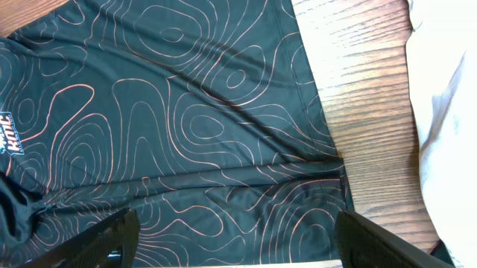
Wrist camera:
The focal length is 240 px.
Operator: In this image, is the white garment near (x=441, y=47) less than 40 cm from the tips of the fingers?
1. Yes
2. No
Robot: 1. Yes
